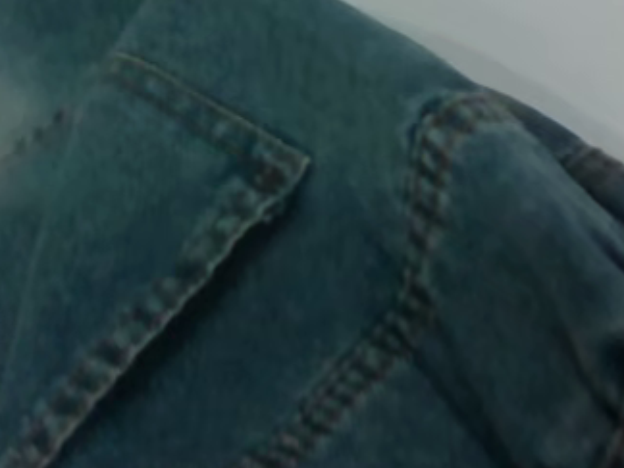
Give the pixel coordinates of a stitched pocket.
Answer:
(54, 303)

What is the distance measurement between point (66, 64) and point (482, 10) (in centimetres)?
12.5

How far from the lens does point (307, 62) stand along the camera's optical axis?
0.978 feet

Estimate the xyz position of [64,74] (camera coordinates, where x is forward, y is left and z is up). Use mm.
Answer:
(346, 74, 48)

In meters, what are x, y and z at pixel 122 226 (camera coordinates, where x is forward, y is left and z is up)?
(0.304, 0.050, 0.002)

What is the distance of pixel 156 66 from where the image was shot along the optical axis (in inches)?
12.47

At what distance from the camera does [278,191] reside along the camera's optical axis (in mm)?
292

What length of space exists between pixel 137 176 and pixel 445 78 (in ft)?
0.279

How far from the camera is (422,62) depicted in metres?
0.285

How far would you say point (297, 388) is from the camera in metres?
0.278

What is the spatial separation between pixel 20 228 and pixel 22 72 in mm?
58

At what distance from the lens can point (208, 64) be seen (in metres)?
0.311

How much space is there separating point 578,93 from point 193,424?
12.5 centimetres

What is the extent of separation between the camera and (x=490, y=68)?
0.306 meters

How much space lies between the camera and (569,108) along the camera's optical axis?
0.957 ft
